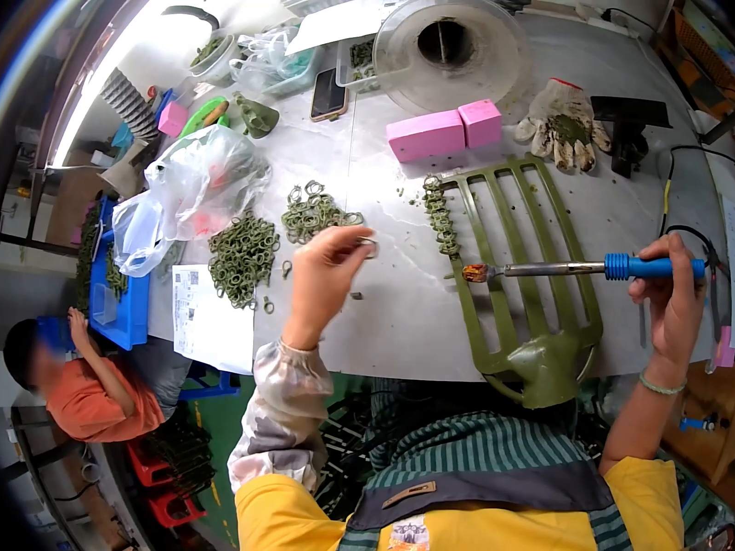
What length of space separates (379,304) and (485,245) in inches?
6.69

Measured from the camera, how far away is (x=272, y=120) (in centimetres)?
53.5

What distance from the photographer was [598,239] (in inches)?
11.79

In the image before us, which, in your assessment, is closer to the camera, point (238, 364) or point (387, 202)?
point (387, 202)

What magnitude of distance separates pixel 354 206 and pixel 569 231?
0.32 meters

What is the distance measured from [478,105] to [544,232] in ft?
0.66

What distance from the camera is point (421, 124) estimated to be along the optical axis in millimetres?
348

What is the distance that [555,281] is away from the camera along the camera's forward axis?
299 millimetres

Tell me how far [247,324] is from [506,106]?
0.58 metres

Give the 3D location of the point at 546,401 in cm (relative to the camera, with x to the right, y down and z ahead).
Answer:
(19.9, 14.1, 24.8)

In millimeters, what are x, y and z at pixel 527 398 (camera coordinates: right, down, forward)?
(188, 146, 273)

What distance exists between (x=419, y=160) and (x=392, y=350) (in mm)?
292

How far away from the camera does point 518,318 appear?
331mm

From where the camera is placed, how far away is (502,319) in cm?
31.4

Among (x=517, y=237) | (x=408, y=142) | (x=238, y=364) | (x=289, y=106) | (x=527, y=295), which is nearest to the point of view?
(x=527, y=295)

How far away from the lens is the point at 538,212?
0.33 m

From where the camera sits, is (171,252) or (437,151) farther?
(171,252)

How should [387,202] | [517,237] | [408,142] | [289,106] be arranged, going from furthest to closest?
[289,106]
[387,202]
[408,142]
[517,237]

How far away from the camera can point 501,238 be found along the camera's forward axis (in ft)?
1.18

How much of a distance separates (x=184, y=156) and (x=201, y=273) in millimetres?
273

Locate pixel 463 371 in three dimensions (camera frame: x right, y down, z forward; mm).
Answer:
(134, 135, 366)

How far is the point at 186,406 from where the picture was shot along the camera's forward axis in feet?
5.13
